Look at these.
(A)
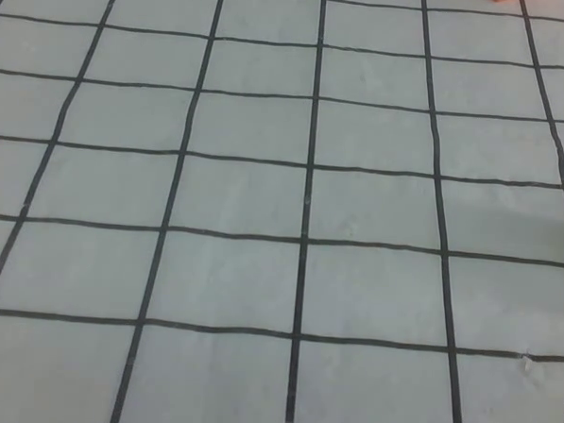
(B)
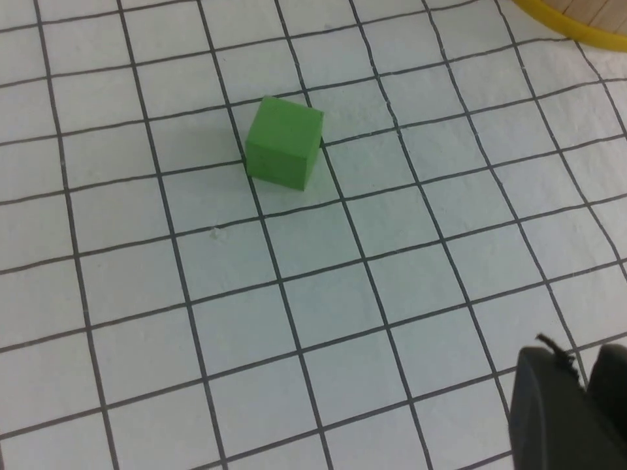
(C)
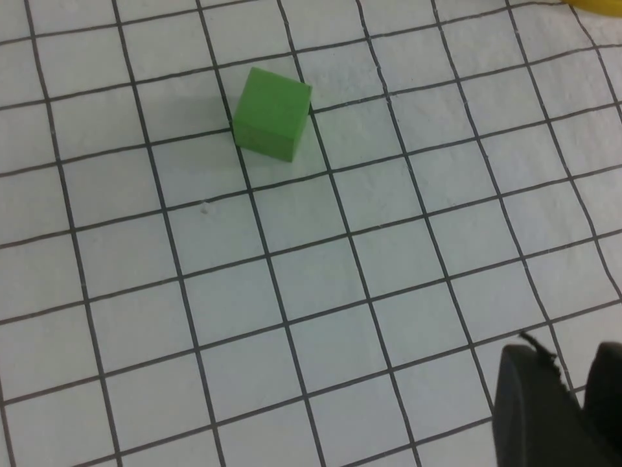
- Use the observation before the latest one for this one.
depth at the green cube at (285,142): 13.0 in.
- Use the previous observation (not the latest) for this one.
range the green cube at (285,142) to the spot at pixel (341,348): 4.7 in.
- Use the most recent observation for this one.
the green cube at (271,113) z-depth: 12.6 in.
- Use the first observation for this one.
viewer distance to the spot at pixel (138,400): 9.6 in.
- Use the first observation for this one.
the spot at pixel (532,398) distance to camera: 9.9 in.
